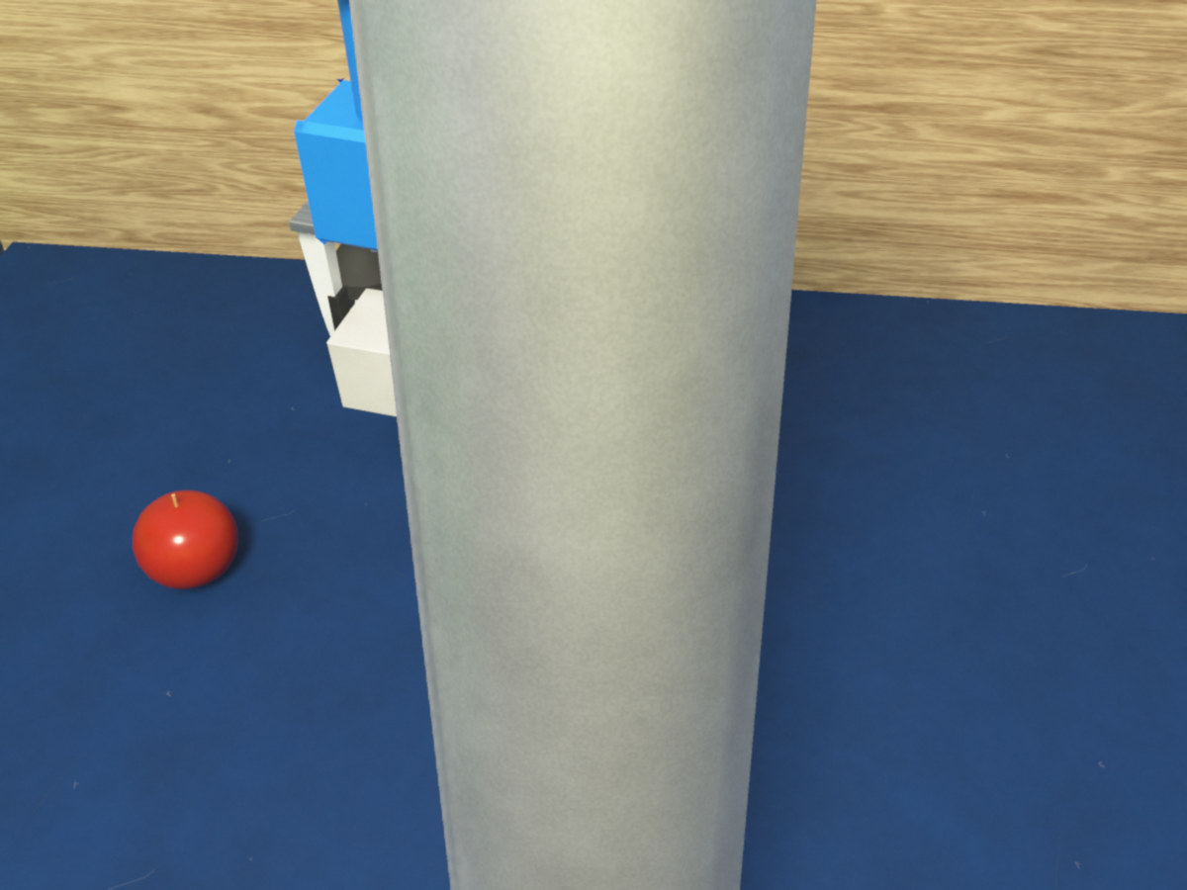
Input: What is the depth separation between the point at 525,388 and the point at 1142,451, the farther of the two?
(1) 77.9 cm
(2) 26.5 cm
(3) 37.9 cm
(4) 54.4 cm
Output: (1) 77.9 cm
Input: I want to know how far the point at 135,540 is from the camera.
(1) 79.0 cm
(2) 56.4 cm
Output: (1) 79.0 cm
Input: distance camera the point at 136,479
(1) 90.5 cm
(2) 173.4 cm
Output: (1) 90.5 cm
